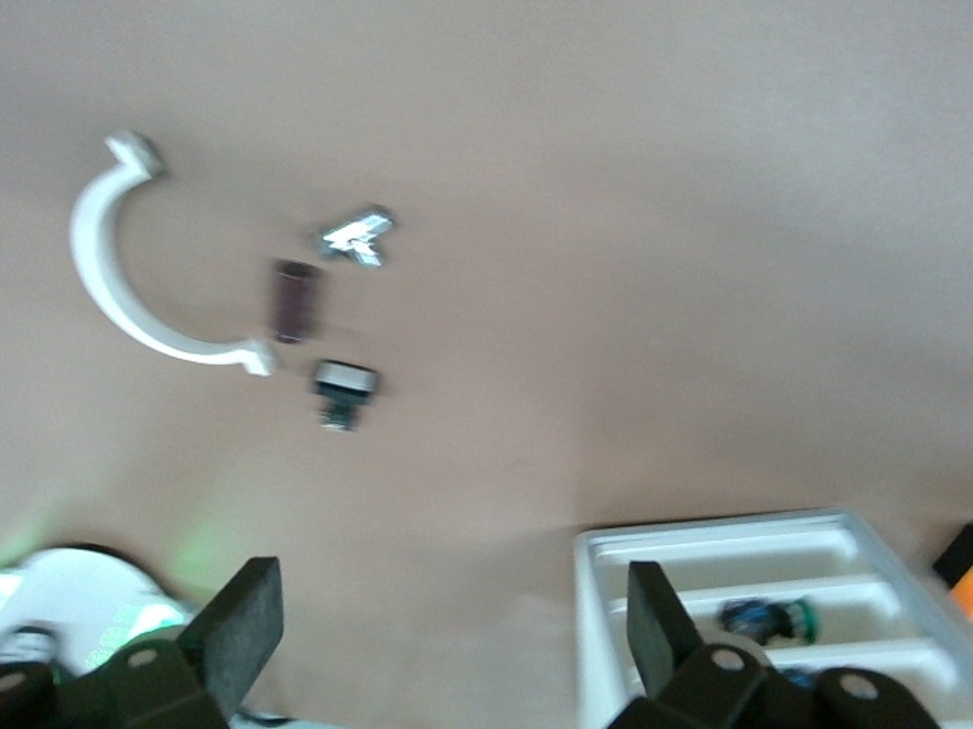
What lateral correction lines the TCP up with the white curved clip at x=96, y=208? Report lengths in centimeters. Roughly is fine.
left 28 centimeters
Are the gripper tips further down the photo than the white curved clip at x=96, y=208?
yes
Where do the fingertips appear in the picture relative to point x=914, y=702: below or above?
above
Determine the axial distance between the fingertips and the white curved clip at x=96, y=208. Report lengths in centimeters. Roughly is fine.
28 centimeters
